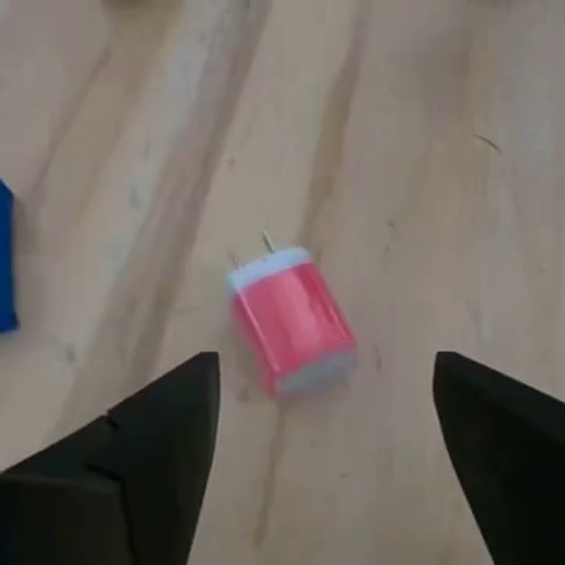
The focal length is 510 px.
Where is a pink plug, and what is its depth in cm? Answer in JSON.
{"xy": [292, 320], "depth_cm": 13.9}
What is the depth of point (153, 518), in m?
0.07
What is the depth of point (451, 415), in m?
0.10
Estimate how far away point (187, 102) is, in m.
0.22
